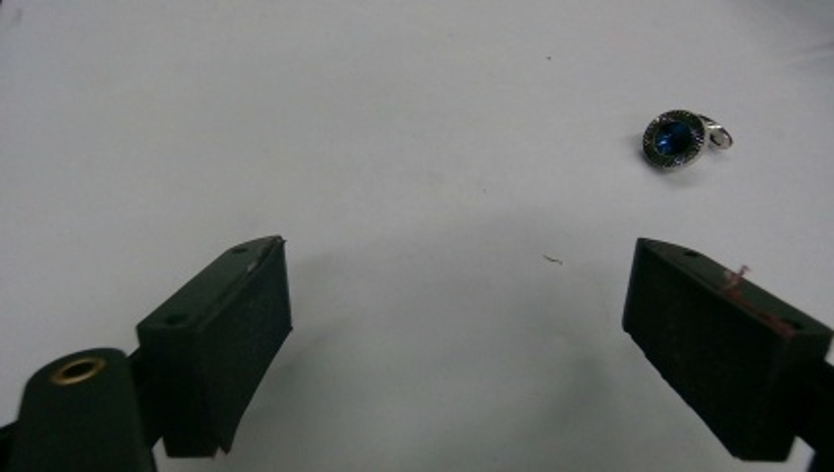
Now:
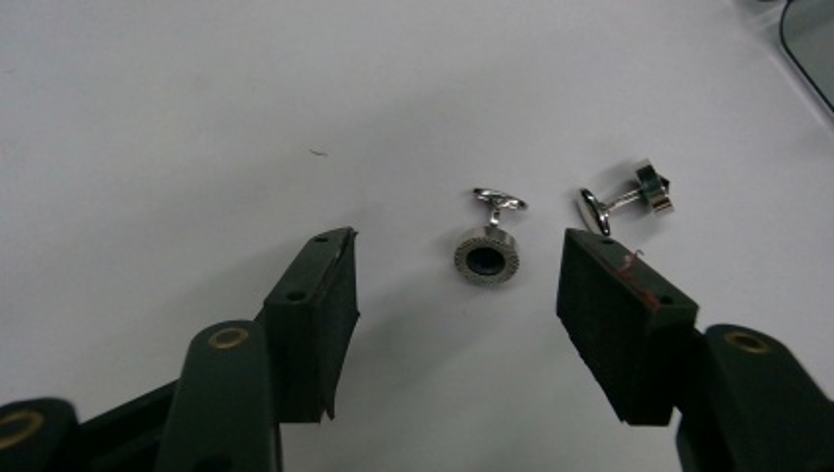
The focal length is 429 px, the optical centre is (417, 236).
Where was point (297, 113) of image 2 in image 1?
[529, 218]
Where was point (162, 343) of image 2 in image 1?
[364, 453]
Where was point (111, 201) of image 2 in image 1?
[331, 277]
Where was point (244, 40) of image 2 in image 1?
[476, 149]
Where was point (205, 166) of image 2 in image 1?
[432, 256]
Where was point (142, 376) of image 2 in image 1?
out of view
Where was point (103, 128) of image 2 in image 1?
[334, 207]
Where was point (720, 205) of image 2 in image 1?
out of view
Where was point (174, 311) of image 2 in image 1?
[382, 414]
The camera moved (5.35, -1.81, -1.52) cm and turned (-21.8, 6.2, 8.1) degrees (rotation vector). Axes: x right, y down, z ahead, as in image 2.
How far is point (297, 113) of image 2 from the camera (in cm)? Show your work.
In image 1: (529, 218)
Lens distortion: small
Corrected for the turn = (529, 218) rotated by (21.8, -6.2, -8.1) degrees = (473, 32)
Disparity in x = 473 - 297 = 176 px
Pixels from centre = 473 - 417 = 56 px
Depth = (focal length * move right - pixels from centre * move ahead) / disparity = (429 * 5.35 - 56 * (-1.52)) / 176 = (2295.15 - (-85.12)) / 176 = 2380.27 / 176 = 13.5 cm
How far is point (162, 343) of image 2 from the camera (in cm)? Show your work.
In image 1: (364, 453)
Lens distortion: small
Corrected for the turn = (364, 453) rotated by (21.8, -6.2, -8.1) degrees = (342, 284)
Disparity in x = 342 - 162 = 180 px
Pixels from centre = 342 - 417 = -75 px
Depth = (focal length * move right - pixels from centre * move ahead) / disparity = (429 * 5.35 - (-75) * (-1.52)) / 180 = (2295.15 - 114) / 180 = 2181.15 / 180 = 12.1 cm
